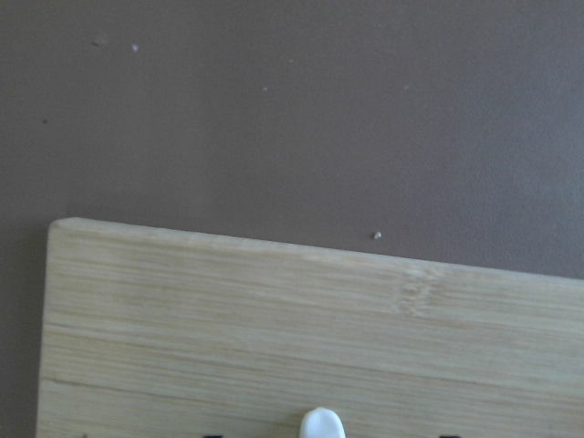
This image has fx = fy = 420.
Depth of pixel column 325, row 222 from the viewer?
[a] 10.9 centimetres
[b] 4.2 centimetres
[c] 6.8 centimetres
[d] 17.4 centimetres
[d] 17.4 centimetres

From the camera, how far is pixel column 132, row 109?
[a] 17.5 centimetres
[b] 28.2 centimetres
[a] 17.5 centimetres

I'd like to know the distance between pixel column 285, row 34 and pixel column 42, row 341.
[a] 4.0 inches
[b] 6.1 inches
[b] 6.1 inches

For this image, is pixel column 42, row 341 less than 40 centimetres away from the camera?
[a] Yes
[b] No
[a] Yes

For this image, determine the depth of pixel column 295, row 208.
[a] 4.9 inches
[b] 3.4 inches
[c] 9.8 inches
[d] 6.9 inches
[d] 6.9 inches

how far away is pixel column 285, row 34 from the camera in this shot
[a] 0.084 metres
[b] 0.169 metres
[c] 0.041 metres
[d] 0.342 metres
[b] 0.169 metres

